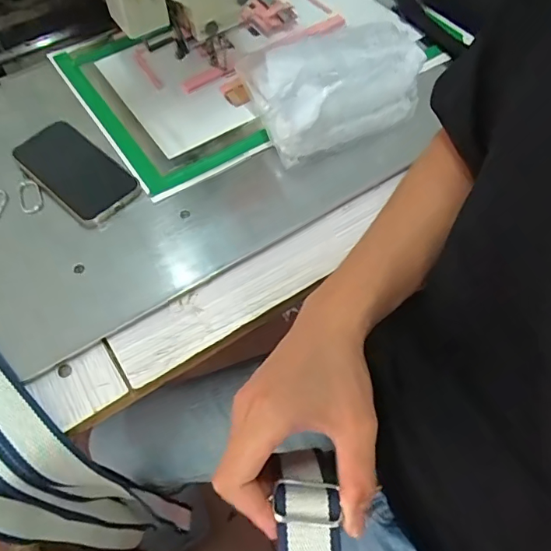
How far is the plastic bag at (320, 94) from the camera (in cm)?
55.0
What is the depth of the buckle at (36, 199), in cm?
50.6
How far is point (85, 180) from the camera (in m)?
0.511
